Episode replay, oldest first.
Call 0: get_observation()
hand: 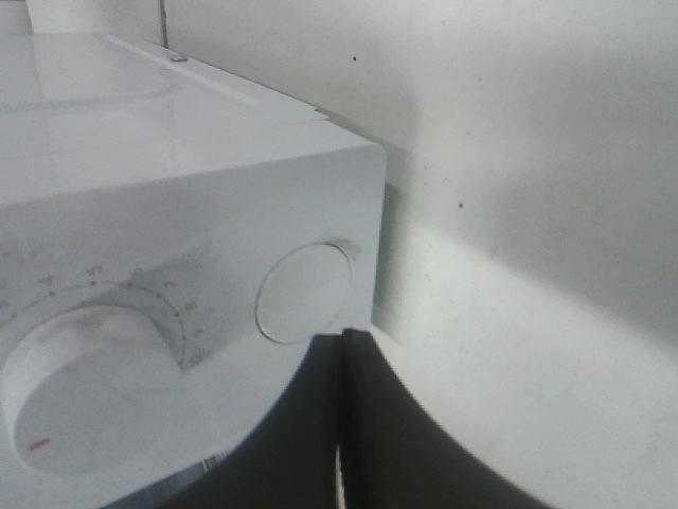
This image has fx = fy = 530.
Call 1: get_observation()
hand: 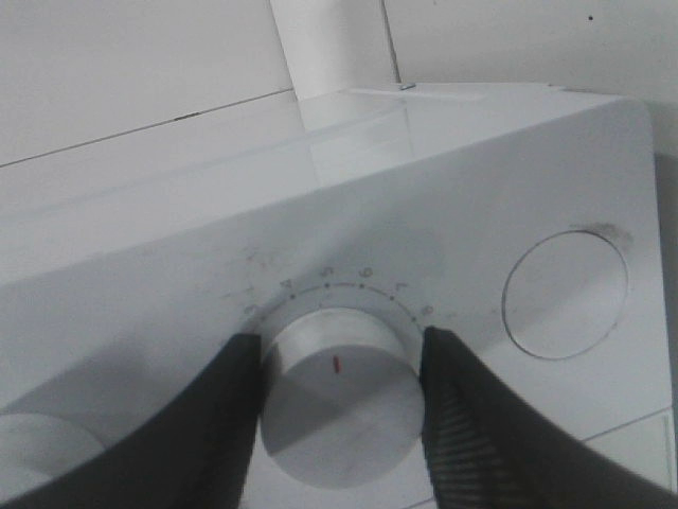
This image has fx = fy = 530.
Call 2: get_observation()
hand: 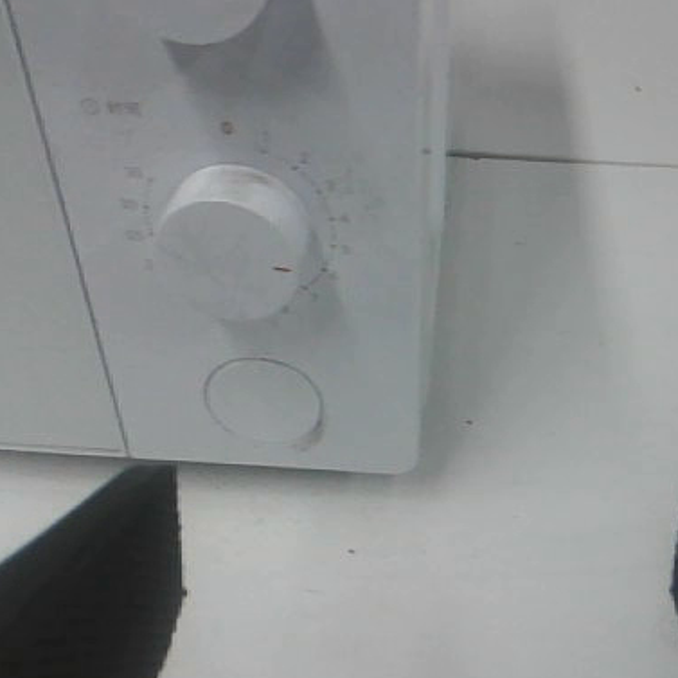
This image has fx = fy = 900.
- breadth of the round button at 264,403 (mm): 36
